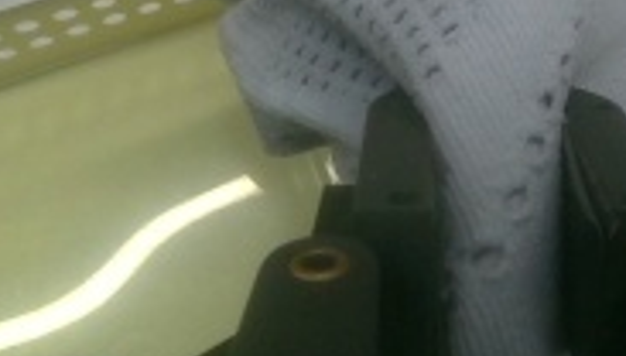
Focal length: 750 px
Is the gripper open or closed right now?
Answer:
Partly open, fabric between the jaws
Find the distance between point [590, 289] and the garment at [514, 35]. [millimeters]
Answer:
34
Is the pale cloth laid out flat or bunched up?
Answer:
Bunched and draped
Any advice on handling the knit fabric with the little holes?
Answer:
Pull it gently so the eyelets don't snag or stretch.
